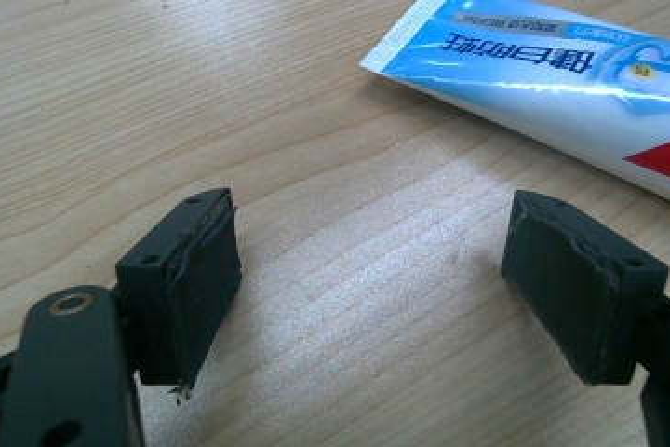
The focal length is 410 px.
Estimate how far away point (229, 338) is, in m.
0.099
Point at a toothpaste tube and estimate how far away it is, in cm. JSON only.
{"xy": [618, 95], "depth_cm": 10.3}
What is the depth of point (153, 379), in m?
0.070
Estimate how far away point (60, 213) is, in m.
0.112
